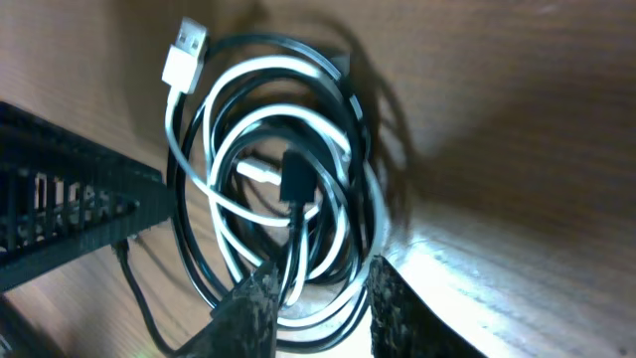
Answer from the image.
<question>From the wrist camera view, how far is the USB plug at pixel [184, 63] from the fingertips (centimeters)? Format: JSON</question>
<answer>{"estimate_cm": 12}</answer>
